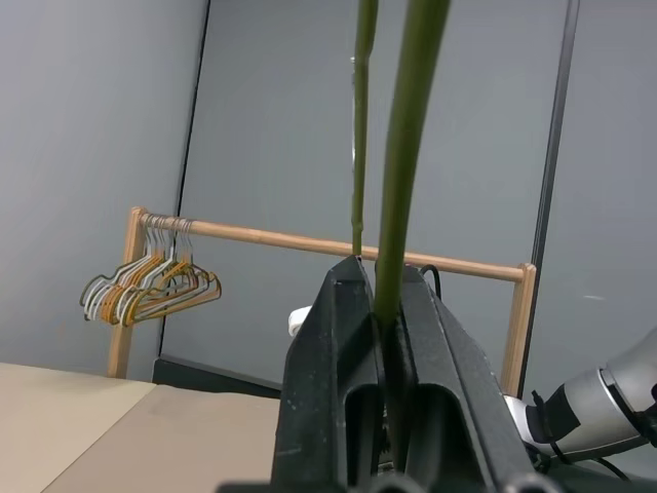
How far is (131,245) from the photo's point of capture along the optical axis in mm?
783

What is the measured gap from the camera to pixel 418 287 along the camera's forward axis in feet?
0.25

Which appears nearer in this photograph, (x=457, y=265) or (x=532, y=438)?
(x=532, y=438)

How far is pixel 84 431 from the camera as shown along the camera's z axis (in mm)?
566

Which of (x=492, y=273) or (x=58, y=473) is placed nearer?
(x=58, y=473)

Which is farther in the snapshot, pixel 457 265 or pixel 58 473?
pixel 457 265

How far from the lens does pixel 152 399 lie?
69.5cm

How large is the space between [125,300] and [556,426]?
631mm

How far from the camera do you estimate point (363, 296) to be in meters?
0.07

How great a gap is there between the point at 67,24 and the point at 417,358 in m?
1.12

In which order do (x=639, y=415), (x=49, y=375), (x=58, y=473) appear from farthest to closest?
1. (x=49, y=375)
2. (x=58, y=473)
3. (x=639, y=415)

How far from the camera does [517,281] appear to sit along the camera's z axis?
84.0 cm

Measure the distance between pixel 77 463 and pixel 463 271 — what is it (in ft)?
2.38

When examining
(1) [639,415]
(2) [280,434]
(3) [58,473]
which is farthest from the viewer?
(3) [58,473]

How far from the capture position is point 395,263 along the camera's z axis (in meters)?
0.07

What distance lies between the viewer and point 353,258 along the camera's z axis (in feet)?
0.28

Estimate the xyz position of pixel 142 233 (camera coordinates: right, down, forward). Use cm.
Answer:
(-36.5, -3.5, 79.1)

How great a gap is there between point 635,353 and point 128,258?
30.98 inches

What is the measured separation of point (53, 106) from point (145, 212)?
35.5 cm

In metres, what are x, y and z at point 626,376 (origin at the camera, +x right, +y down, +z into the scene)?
(0.256, 0.107, 0.343)

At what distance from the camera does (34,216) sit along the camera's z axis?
872 millimetres

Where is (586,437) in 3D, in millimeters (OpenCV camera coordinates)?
(225, 162, 348)

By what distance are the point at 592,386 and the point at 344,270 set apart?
378 millimetres
